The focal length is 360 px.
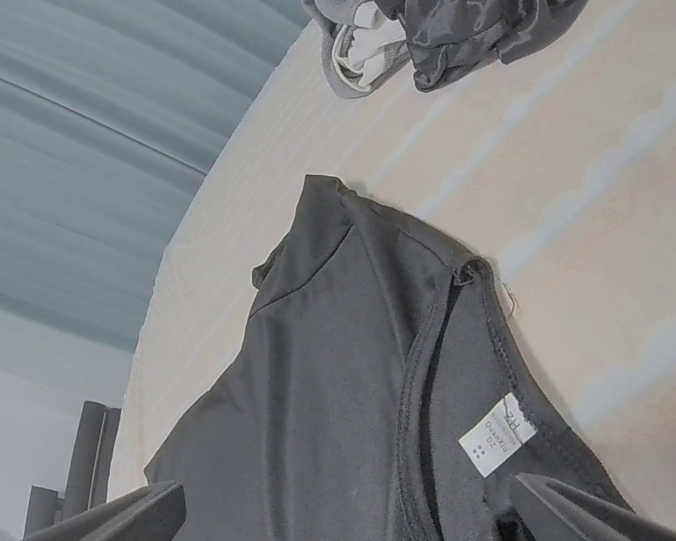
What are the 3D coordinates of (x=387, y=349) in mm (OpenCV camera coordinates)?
(28, 45, 200)

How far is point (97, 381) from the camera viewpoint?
2097mm

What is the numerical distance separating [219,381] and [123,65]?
58.89 inches

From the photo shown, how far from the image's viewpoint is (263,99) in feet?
3.32

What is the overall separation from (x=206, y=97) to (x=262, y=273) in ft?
4.48

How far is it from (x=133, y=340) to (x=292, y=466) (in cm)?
258.6

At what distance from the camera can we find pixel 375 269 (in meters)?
0.22

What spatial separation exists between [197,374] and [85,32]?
1.51 m

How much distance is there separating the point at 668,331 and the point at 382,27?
1.146 feet

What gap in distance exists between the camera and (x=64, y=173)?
145.9cm

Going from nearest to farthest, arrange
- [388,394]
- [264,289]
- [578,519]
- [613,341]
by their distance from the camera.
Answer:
[578,519], [613,341], [388,394], [264,289]

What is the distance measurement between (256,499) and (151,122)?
5.364ft

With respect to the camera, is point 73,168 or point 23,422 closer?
point 73,168

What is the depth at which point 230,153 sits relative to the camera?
3.482ft

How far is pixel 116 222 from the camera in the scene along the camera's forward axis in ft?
5.59

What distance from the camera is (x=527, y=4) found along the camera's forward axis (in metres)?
0.19

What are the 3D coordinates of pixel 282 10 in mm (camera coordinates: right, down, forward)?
(-212, -1020, 1232)

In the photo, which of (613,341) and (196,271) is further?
(196,271)

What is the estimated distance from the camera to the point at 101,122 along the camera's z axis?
1.36 metres

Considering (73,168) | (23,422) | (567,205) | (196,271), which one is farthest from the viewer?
(23,422)

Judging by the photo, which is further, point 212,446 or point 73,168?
point 73,168

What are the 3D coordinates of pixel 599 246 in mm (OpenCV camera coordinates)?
(110, -12, 131)

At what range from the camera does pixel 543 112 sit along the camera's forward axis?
0.593ft
